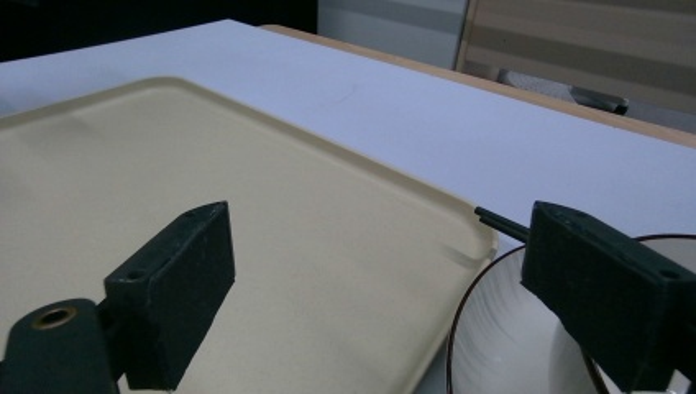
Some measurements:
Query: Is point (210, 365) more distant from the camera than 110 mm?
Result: yes
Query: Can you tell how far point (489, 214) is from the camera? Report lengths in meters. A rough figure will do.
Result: Somewhere near 0.20 m.
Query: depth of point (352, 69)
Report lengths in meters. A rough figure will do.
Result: Its depth is about 0.45 m.
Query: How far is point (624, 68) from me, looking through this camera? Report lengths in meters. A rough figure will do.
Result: Somewhere near 1.10 m.
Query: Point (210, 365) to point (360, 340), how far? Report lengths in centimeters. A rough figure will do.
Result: Estimated: 6 cm.
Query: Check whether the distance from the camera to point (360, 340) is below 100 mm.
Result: no
